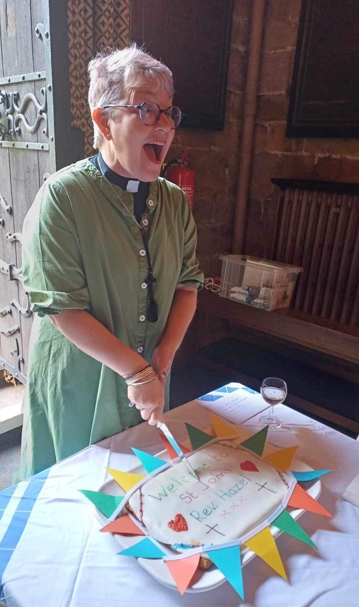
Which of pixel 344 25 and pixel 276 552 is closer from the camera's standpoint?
pixel 276 552

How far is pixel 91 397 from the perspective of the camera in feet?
3.63

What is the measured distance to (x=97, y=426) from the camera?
1.03 metres

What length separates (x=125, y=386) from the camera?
1.11 metres

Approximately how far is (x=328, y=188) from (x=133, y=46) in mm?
1531

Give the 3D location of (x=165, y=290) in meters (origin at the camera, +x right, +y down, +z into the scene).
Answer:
(-0.04, -0.03, 1.14)

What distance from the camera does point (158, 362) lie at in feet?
3.53

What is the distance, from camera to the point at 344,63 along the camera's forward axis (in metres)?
2.17

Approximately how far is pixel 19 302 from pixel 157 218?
128cm

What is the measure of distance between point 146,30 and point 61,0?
561mm

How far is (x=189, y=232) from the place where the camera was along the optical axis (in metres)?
1.22

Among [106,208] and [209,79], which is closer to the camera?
[106,208]

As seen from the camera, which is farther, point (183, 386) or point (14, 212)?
point (183, 386)

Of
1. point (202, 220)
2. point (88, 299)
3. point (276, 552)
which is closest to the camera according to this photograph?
point (276, 552)

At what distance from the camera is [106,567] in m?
0.66

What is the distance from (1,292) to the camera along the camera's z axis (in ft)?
7.36

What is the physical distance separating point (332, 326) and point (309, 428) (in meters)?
1.23

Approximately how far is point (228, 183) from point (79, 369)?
2015 mm

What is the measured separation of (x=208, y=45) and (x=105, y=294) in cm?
192

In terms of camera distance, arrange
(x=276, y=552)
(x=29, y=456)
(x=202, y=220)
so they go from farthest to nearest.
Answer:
(x=202, y=220)
(x=29, y=456)
(x=276, y=552)

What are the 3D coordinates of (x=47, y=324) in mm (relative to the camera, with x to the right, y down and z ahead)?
(-347, 56, 1117)

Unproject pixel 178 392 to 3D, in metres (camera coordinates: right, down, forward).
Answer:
(-0.01, 0.57, 2.72)

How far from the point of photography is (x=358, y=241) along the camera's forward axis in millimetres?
2215
